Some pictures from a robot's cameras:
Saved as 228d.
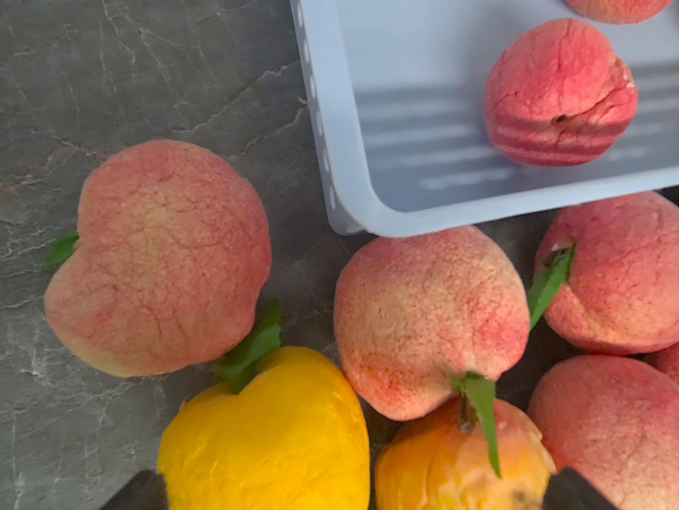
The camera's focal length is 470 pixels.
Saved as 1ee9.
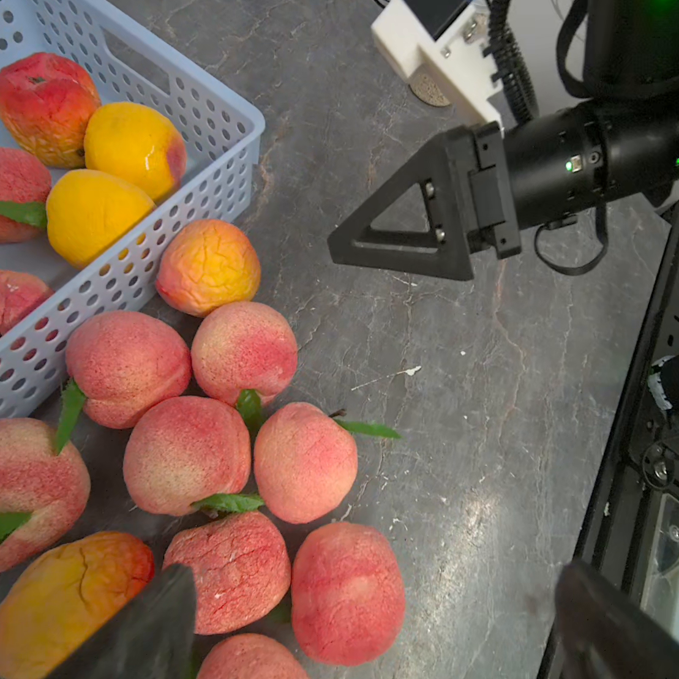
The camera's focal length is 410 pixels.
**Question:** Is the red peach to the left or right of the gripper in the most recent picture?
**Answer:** Left.

